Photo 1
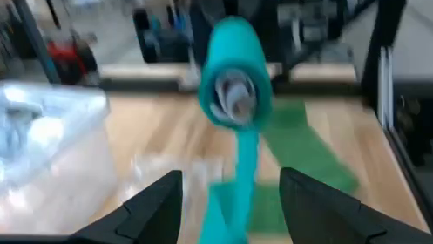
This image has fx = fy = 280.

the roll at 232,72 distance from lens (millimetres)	112
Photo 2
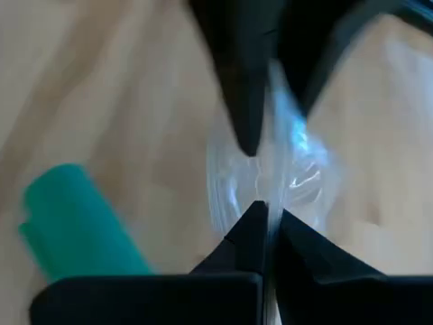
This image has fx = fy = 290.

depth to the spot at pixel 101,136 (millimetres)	214
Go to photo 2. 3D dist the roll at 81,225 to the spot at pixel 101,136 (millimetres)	76
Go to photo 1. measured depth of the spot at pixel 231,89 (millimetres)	112
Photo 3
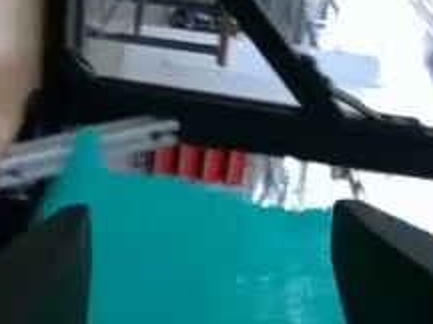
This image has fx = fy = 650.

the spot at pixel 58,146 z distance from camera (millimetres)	470
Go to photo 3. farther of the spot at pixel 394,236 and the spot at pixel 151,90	spot at pixel 151,90
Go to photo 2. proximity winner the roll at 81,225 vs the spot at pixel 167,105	roll at 81,225
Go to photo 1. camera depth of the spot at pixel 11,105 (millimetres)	416
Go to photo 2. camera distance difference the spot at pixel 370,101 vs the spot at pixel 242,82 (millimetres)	232
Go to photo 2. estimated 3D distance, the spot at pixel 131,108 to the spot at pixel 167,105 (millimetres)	29
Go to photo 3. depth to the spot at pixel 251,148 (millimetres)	528
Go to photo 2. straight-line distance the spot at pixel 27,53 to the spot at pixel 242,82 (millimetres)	196
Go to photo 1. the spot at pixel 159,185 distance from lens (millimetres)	86
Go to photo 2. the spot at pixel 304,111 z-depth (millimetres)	119
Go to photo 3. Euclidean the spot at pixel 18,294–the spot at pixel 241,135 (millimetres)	457
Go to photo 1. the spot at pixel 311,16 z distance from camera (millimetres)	251
